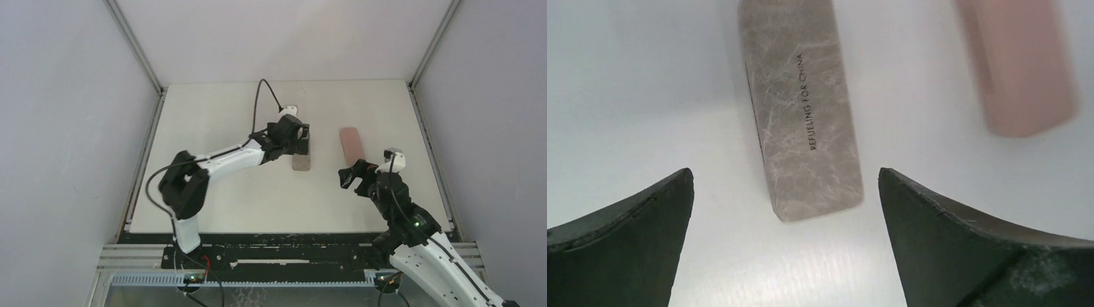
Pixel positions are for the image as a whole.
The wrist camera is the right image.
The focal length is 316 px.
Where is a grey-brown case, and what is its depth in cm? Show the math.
Pixel: (800, 102)
Edge pixels: (754, 111), (847, 93)
Size in pixels = √((847 - 754)² + (111 - 93)²) = 95 px
Physical size ≈ 6.6 cm
Depth = focal length · physical size / size in pixels = 316 · 6.6 / 95 = 22.0 cm
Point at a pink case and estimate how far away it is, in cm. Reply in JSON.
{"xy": [1015, 44], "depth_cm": 25.0}
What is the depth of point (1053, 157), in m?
0.293
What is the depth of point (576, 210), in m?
0.221
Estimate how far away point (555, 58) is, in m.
0.214
